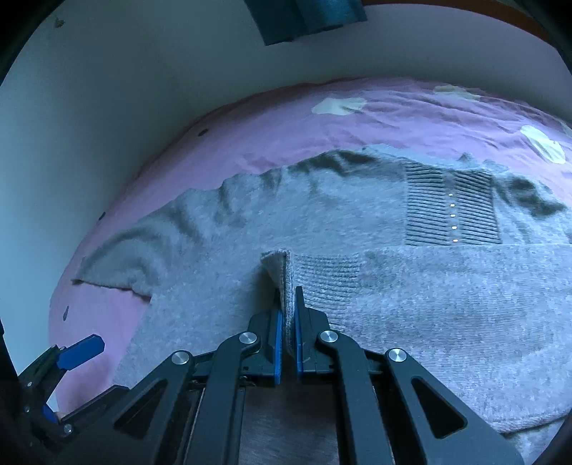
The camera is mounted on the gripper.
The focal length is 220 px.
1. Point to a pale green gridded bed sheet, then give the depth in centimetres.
Not visible
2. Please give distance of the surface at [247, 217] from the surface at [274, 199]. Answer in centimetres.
3.0 cm
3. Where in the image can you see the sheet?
[286, 118]
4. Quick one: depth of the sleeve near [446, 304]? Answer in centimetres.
9.3 cm
